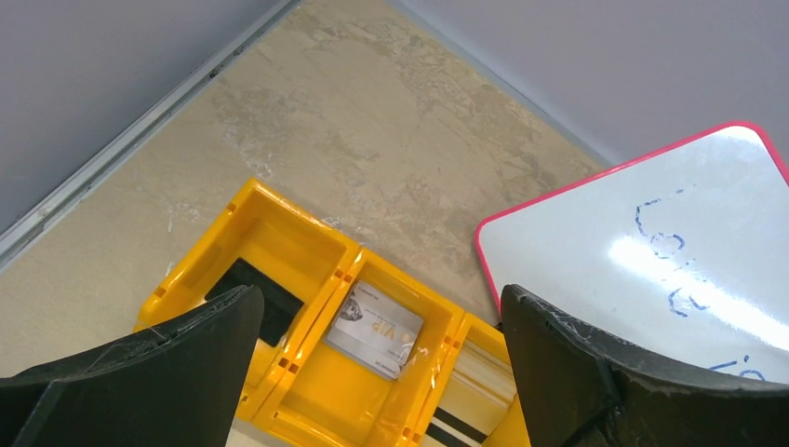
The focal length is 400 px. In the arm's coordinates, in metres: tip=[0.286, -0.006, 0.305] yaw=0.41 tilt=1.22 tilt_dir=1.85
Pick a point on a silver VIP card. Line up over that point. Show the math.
Silver VIP card: pixel (373, 331)
Going straight down, the gripper lands at: (307, 342)
Offset right in the picture: about 0.076 m
Offset up in the picture: about 0.020 m
Picture right, in the arm's axes = (cos(yaw), sin(yaw)) = (cos(0.41), sin(0.41)) = (0.917, 0.399)
Picture up, in the arm's axes = (-sin(yaw), cos(yaw)) = (-0.399, 0.917)
Move = offset right * picture right + offset up * picture up = 0.076 * (0.917, 0.399) + 0.020 * (-0.399, 0.917) = (0.062, 0.049) m
Target = tip + move = (0.286, -0.006) + (0.062, 0.049) = (0.348, 0.043) m
Distance to move = sqrt(0.062^2 + 0.049^2) = 0.079 m
Lined up already (within 0.02 m)? 0.079 >= 0.02, so no
